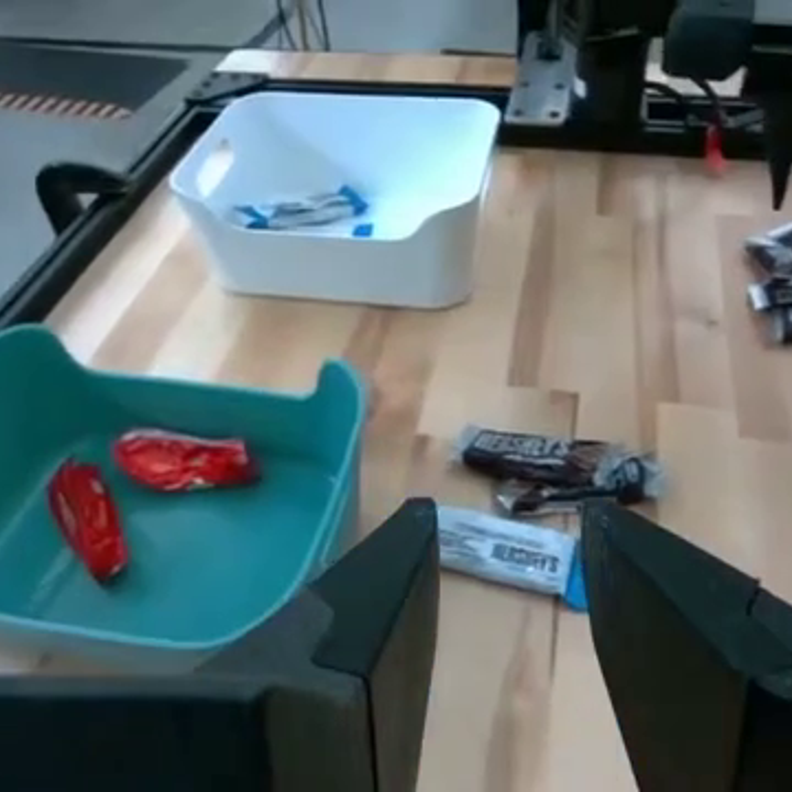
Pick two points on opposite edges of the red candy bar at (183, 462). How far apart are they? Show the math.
Physical span ≈ 7.7 cm
Opposite edges: (112, 454), (256, 471)
Span in the image = sqrt((256 - 112)^2 + (471 - 454)^2) = 145 px
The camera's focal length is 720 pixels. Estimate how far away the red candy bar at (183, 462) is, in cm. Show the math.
Distance from the camera = focal length * physical span / span in the image = 720 * 7.7 / 145 = 38.2 cm
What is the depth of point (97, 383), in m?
0.369
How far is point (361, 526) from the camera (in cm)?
35.9
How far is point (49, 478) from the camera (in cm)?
37.5
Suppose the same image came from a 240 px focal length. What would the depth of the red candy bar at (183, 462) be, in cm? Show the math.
Distance from the camera = focal length * physical span / span in the image = 240 * 7.7 / 145 = 12.7 cm
